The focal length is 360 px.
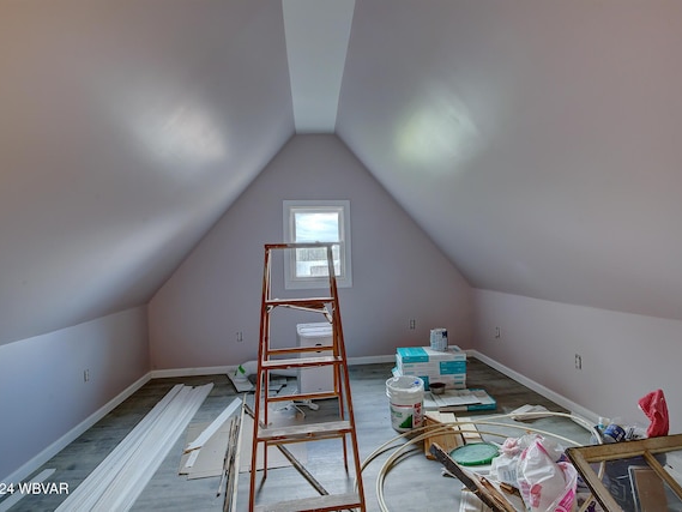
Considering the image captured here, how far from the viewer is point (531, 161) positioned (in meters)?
1.88

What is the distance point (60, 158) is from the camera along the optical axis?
56.9 inches

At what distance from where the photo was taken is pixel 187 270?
430 centimetres

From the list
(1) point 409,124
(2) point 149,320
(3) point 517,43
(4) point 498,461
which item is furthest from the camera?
(2) point 149,320

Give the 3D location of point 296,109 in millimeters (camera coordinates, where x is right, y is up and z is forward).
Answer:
(-438, 1465, 3668)

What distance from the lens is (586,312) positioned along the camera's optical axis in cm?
279

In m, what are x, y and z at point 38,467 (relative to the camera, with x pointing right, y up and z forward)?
(-1.92, -1.34, 2.40)

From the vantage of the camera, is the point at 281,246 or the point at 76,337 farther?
the point at 76,337

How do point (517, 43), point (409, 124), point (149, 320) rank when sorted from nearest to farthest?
point (517, 43) → point (409, 124) → point (149, 320)

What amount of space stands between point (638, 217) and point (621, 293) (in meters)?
0.90

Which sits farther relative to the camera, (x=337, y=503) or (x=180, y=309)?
(x=180, y=309)

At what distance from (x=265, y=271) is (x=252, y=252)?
221 cm

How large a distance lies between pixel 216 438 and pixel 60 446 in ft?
3.43

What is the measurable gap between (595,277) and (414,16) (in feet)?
6.38

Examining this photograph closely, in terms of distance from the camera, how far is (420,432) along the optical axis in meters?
2.74

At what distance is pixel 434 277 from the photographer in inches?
182

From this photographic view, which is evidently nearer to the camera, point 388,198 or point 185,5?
point 185,5

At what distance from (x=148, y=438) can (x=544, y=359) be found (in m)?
3.39

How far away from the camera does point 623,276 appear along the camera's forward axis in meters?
2.10

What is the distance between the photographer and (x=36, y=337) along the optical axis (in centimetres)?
250

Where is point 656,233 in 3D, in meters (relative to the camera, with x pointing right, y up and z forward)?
(1.44, 0.10, 1.61)

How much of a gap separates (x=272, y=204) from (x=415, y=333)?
2.39 metres

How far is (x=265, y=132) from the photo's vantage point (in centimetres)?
340
